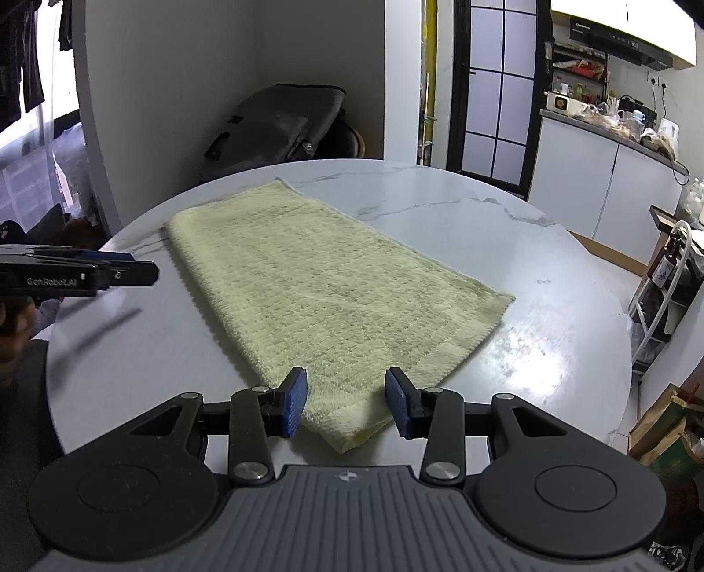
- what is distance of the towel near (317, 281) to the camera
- about 9.6 inches
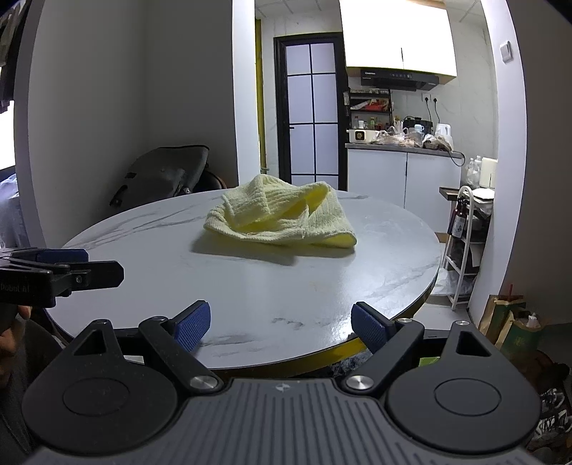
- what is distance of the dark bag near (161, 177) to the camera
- about 34.0 inches
